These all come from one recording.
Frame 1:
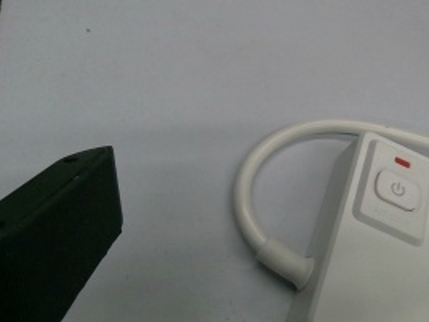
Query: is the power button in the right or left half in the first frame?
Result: right
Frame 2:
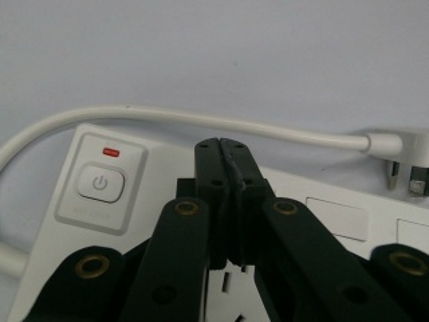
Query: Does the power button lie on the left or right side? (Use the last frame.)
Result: left
